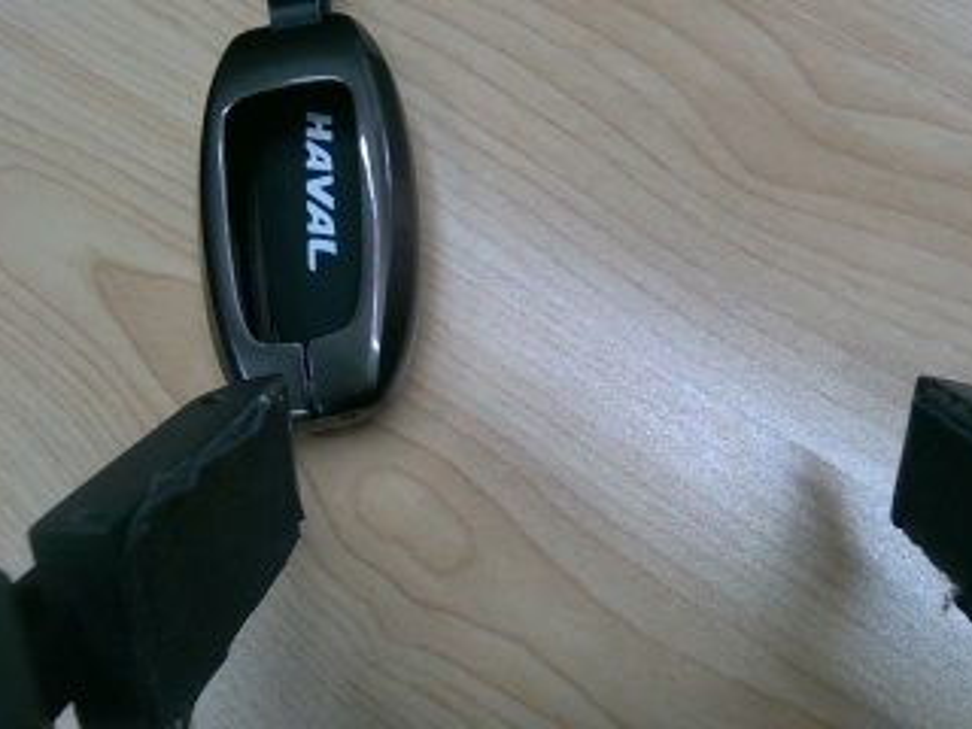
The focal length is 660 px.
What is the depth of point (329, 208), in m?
0.128
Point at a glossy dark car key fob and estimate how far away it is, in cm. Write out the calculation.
Location: (308, 156)
Edge pixels: (202, 221), (414, 206)
Size in the image = sqrt((414 - 202)^2 + (221 - 206)^2) = 213 px
True size ≈ 3.9 cm
Depth = focal length * true size / size in the image = 660 * 3.9 / 213 = 12.1 cm
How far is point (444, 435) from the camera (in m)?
0.121
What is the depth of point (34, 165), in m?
0.151
